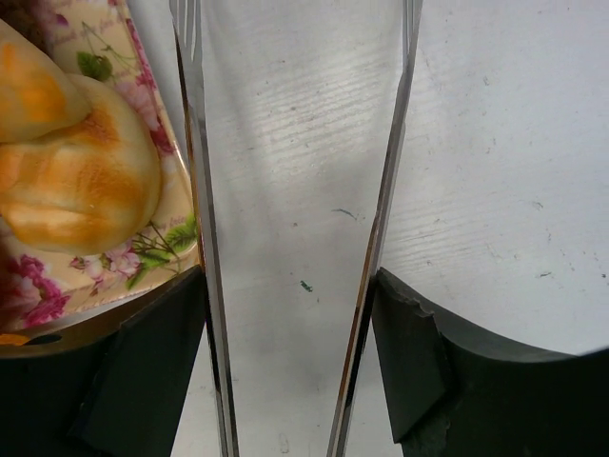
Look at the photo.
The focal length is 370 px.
Suppose the pink floral tray at 89,33 gets nudged to the right in the picture; would it end up more centred? -> Yes
Ignoring the half of the frame that the part of the pink floral tray at 89,33 is in, which half remains to look at, right or left? -> Right
If the round roll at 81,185 were nudged toward the picture's centre line, which way would it travel, left or right? -> Right
